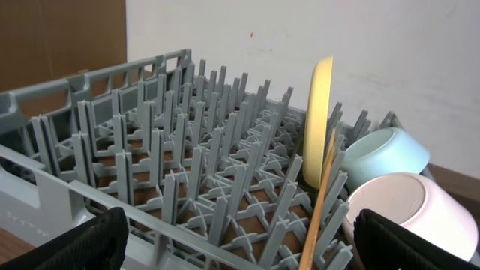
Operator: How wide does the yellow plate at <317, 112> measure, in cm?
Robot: Approximately 2.1 cm.
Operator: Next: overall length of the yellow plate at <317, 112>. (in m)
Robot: Approximately 0.151 m.
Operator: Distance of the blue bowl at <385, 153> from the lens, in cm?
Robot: Approximately 30.4 cm.
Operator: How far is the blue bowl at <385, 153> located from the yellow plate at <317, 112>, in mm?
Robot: Approximately 120 mm.
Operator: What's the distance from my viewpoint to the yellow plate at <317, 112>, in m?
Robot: Approximately 0.257 m.
